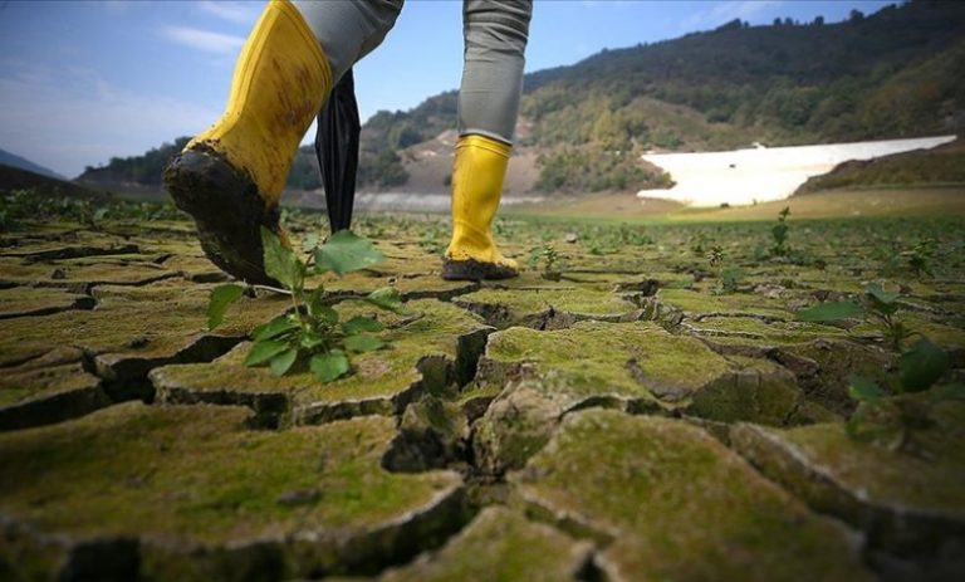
From the viewpoint of this photo, the muddy boot sole at column 223, row 213 is 92 cm away.
From the viewpoint of this photo, the spot at column 329, row 150 is 145 cm away.
From the viewpoint of this photo, the yellow rubber boot at column 476, row 211 is 140 cm away.
